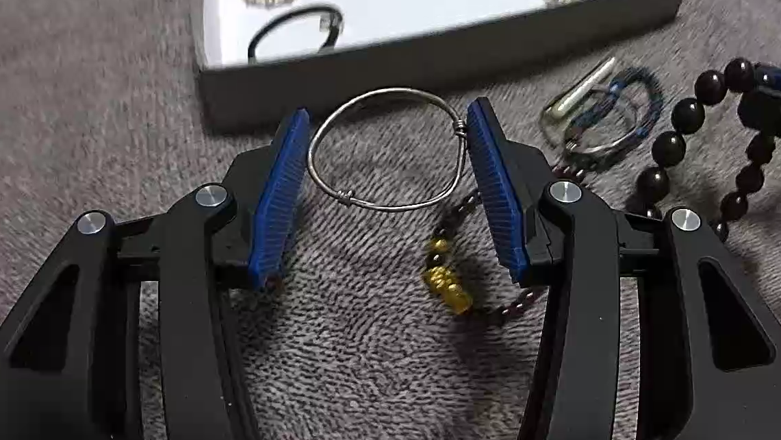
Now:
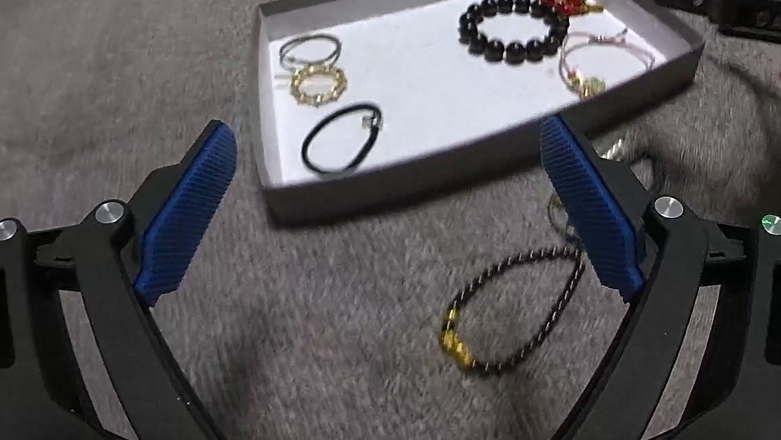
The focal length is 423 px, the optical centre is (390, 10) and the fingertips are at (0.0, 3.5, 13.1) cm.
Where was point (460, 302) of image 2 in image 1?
[447, 229]
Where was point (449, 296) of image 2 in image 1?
[432, 219]
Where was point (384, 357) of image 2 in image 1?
[354, 301]
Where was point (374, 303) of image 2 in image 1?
[336, 228]
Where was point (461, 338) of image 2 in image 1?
[454, 277]
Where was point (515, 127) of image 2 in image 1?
[489, 21]
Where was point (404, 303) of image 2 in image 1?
[375, 228]
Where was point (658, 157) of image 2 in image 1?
[652, 81]
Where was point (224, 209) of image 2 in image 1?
[153, 111]
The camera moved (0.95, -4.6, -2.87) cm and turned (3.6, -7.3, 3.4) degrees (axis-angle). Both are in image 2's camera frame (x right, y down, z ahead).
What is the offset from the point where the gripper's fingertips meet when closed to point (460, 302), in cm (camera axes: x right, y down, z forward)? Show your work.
Match in image 1: (447, 229)
Lens distortion: too large to triangulate
Depth by eye ~ 14.7 cm
Right of the camera ~ 3.0 cm
Down from the camera ~ 12.5 cm
Offset = (right, down, depth) - fingertips = (3.0, 12.5, 14.7) - (0.0, 3.5, 13.1) = (3.0, 9.0, 1.6) cm
Between the fingers? no
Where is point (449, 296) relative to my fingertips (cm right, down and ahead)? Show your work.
Match in image 1: (432, 219)
Lens distortion: too large to triangulate
Depth by eye ~ 15.1 cm
Right of the camera ~ 2.5 cm
Down from the camera ~ 12.3 cm
Offset = (right, down, depth) - fingertips = (2.5, 12.3, 15.1) - (0.0, 3.5, 13.1) = (2.5, 8.8, 2.0) cm
Between the fingers? no
